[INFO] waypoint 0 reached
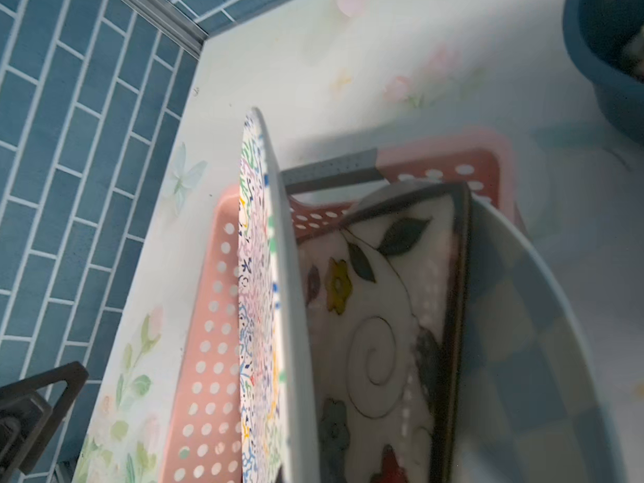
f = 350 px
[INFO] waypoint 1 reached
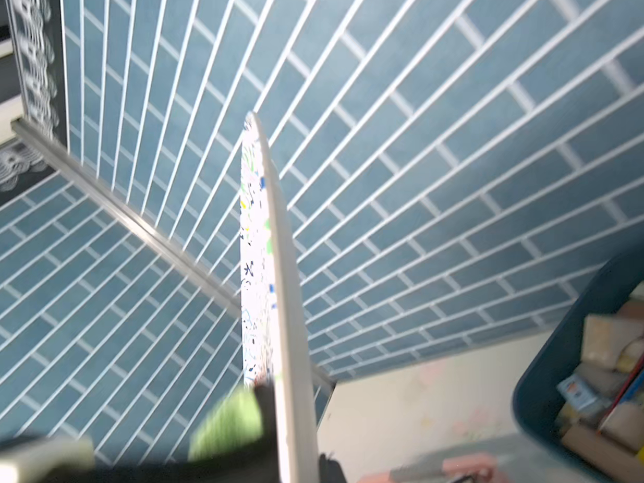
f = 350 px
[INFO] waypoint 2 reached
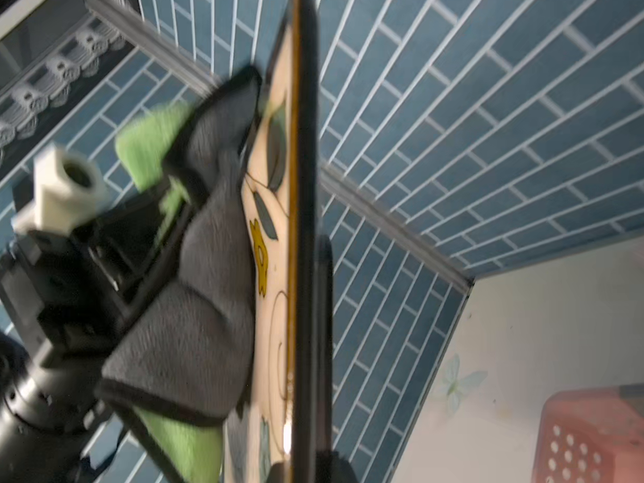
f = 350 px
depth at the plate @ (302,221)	71 millimeters
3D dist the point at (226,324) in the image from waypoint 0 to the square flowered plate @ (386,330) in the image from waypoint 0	164 millimeters
